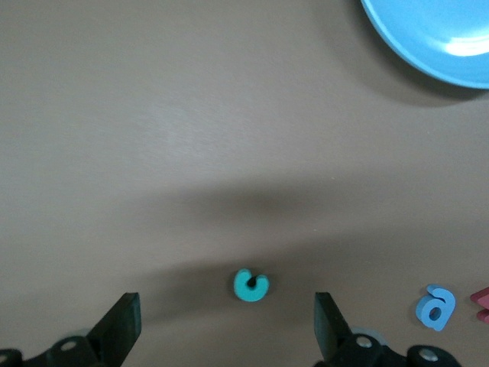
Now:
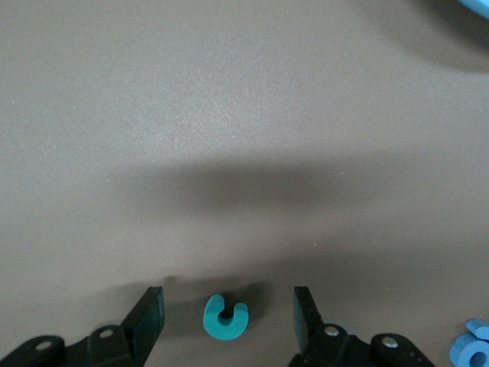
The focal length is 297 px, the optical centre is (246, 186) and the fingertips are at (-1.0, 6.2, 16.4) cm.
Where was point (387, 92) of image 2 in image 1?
[362, 120]
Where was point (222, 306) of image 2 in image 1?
[248, 276]
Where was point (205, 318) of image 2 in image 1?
[235, 285]
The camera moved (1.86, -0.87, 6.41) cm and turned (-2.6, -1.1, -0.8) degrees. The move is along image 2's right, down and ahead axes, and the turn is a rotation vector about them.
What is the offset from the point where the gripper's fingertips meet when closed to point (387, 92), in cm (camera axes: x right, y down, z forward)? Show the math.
In image 1: (362, 120)
Lens distortion: small
With the camera's turn undone = (362, 120) rotated by (2.6, 1.1, 0.8) degrees = (371, 107)
Parallax in x = 371 − 387 = -16 px
Pixels from centre = 371 − 246 = 125 px
Depth = (focal length × move right − pixels from centre × move ahead) / parallax = (297 × 1.86 − 125 × 6.41) / (-16) = (552.42 − 801.25) / (-16) = -248.83 / (-16) = 15.6 cm
Right of the camera = (x − centre x) × depth / focal length = (387 − 246) × 15.6 / 297 = 7.4 cm
Down from the camera = (y − centre y) × depth / focal length = (92 − 186) × 15.6 / 297 = -4.9 cm
Offset = (right, down, depth) − fingertips = (7.4, -4.9, 15.6) − (-1.0, 6.2, 16.4) = (8.4, -11.1, -0.8) cm
Would the fingertips close on that exact spot? no
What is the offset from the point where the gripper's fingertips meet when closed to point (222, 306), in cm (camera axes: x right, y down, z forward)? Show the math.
In image 1: (248, 276)
Lens distortion: small
With the camera's turn undone = (248, 276) rotated by (2.6, 1.1, 0.8) degrees = (252, 262)
Parallax in y = 262 − 306 = -44 px
Pixels from centre = 262 − 186 = 76 px
Depth = (focal length × move down − pixels from centre × move ahead) / parallax = (297 × (-0.87) − 76 × 6.41) / (-44) = (-258.39 − 487.16) / (-44) = -745.55 / (-44) = 16.9 cm
Right of the camera = (x − centre x) × depth / focal length = (222 − 246) × 16.9 / 297 = -1.4 cm
Down from the camera = (y − centre y) × depth / focal length = (306 − 186) × 16.9 / 297 = 6.8 cm
Offset = (right, down, depth) − fingertips = (-1.4, 6.8, 16.9) − (-1.0, 6.2, 16.4) = (-0.4, 0.6, 0.5) cm
Would the fingertips close on that exact spot? yes
